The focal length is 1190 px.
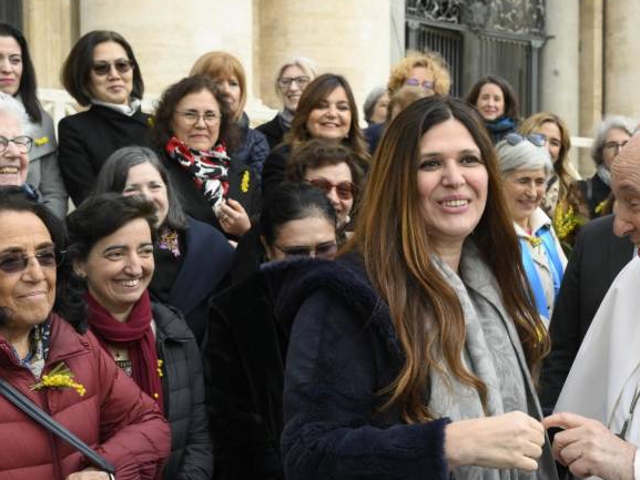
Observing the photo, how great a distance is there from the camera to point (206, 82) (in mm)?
5652

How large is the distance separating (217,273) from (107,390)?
1299mm

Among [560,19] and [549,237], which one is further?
[560,19]

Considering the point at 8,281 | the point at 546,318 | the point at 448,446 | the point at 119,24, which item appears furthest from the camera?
the point at 119,24

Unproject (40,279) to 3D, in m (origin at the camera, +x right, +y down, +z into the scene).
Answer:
(-0.77, 0.11, 3.35)

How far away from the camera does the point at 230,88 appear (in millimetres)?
6393

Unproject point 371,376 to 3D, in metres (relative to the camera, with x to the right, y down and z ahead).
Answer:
(0.11, 0.30, 2.60)

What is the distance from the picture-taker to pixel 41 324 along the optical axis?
11.3 ft

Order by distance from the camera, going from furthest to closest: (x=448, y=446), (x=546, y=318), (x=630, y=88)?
1. (x=630, y=88)
2. (x=546, y=318)
3. (x=448, y=446)

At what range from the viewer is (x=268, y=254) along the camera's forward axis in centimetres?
443

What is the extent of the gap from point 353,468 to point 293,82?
4813 millimetres

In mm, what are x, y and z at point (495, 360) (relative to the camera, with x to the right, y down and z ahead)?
(417, 288, 2824)

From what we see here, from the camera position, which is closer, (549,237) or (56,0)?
(549,237)

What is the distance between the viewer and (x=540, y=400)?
3538 millimetres

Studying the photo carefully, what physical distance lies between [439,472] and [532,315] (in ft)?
2.37

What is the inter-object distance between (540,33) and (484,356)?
13.2 m

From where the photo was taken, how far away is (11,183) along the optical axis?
432cm

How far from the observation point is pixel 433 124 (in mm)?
2788

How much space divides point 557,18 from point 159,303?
12037 millimetres

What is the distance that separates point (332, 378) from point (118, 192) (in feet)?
7.73

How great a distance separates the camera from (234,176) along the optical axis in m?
5.75

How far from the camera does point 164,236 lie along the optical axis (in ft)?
15.8

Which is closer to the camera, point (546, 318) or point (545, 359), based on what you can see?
point (545, 359)
